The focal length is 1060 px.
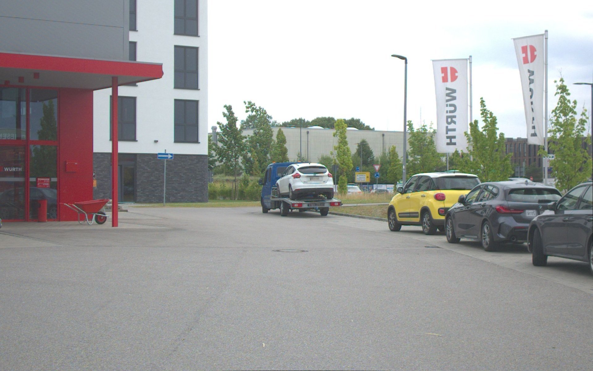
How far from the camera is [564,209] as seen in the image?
1742cm

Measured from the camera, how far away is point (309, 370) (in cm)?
815

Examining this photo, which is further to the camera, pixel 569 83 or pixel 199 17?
pixel 199 17

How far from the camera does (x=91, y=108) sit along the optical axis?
3226cm

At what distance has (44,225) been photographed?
2724 centimetres

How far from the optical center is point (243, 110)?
2911 inches

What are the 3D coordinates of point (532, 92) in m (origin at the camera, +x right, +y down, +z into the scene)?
(8.66, -3.23, 38.56)

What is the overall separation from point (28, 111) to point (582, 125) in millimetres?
18107

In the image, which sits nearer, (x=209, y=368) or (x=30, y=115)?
(x=209, y=368)

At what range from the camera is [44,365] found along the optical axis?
8.29m

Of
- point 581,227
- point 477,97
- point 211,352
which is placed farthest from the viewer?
point 477,97

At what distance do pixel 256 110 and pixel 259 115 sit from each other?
0.50 meters

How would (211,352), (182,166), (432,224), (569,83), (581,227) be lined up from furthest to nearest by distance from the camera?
(182,166) > (569,83) > (432,224) > (581,227) > (211,352)

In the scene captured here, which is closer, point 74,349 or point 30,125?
point 74,349

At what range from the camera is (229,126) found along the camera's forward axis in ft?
242

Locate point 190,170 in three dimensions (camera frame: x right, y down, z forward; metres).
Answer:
(-6.23, -0.64, 63.10)

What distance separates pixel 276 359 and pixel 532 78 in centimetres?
3150

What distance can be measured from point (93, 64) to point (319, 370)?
67.0ft

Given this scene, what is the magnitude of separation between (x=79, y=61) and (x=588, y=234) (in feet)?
50.2

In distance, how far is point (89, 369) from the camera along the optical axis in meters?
8.15

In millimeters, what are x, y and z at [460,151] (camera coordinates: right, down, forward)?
(6959, -1240, 44463)

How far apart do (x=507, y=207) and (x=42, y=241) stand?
9.74 m

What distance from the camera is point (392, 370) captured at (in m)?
8.21
